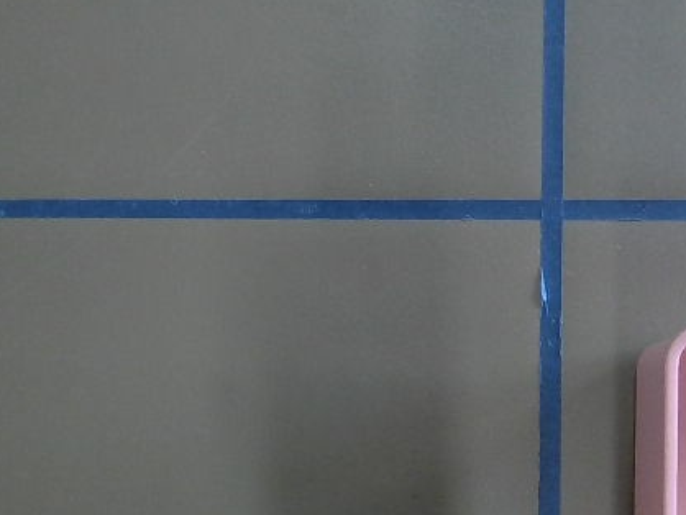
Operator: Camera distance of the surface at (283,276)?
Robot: The surface at (283,276) sits about 384mm away.
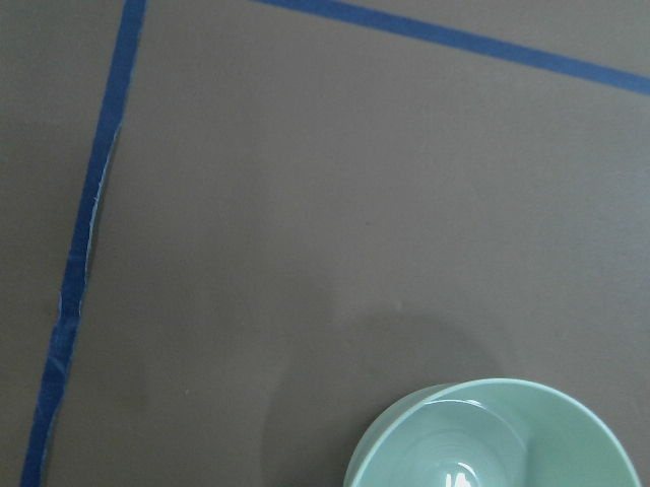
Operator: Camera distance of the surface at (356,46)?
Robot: The surface at (356,46) sits about 226mm away.
